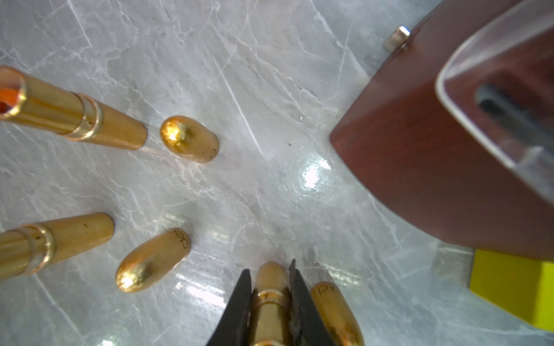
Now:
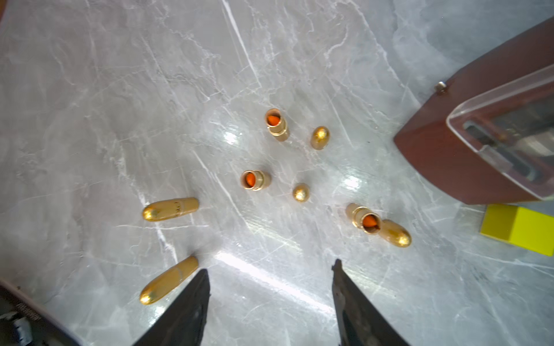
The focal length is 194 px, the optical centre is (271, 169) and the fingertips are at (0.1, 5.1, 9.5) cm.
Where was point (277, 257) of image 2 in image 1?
out of view
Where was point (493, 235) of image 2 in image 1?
[493, 302]
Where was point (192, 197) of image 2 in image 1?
out of view
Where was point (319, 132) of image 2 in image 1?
[168, 129]
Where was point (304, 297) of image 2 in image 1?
out of view
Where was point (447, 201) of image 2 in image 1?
[419, 240]
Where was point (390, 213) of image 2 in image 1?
[331, 270]
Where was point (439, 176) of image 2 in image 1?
[407, 200]
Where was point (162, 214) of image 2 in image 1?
out of view
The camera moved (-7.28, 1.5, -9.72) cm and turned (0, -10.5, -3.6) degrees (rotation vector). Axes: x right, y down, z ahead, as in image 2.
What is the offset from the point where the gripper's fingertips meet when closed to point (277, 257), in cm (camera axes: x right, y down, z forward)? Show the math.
Match in image 1: out of view, so can't triangulate
Depth by eye ≈ 22.2 cm
Right of the camera ≈ 0.7 cm
Down from the camera ≈ 9.4 cm
From the fingertips = (right, down, depth) − fingertips = (0.7, 9.4, 22.2) − (0.1, 5.1, 9.5) = (0.6, 4.3, 12.7) cm
Between the fingers? no
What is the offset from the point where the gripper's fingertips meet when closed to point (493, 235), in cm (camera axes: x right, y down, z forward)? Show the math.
Match in image 1: (493, 302)
Lens distortion: small
With the camera's turn undone = (493, 302) rotated by (0, 10.5, 3.6) degrees = (585, 359)
Parallax in y = 359 − 235 = 124 px
Pixels from centre = 359 − 169 = 190 px
Depth = (focal length × move down − pixels from centre × move ahead) / parallax = (194 × 1.5 − 190 × (-9.72)) / 124 = (291 − (-1846.8)) / 124 = 2137.8 / 124 = 17.2 cm
Right of the camera ≈ 19.8 cm
Down from the camera ≈ 5.6 cm
From the fingertips = (right, down, depth) − fingertips = (19.8, 5.6, 17.2) − (0.1, 5.1, 9.5) = (19.7, 0.5, 7.7) cm
Between the fingers? no
